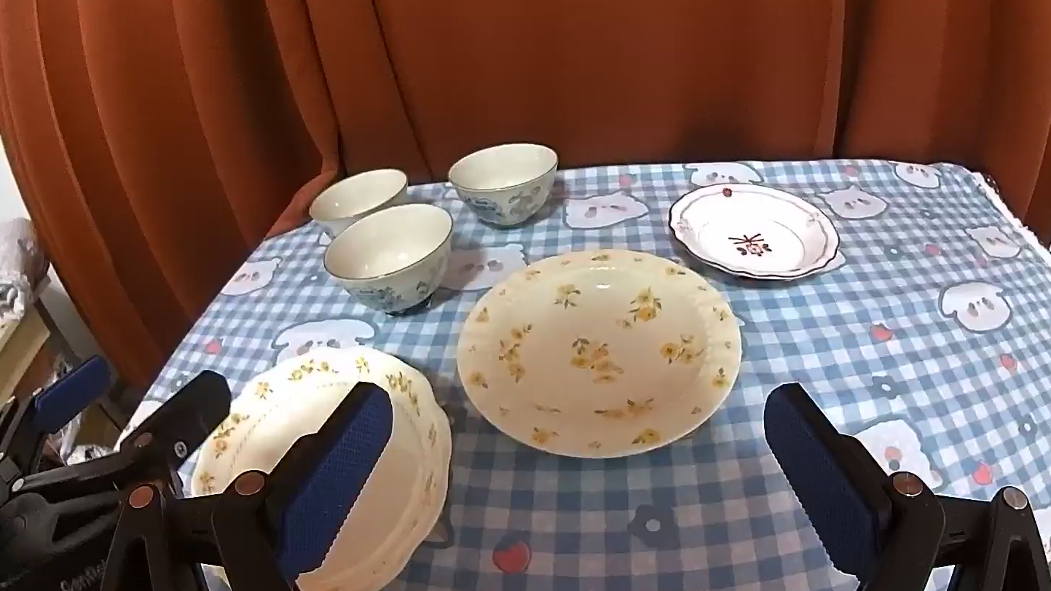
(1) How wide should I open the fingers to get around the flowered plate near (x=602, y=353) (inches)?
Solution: Around 8 in across.
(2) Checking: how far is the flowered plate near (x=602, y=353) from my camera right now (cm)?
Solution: 35 cm, roughly.
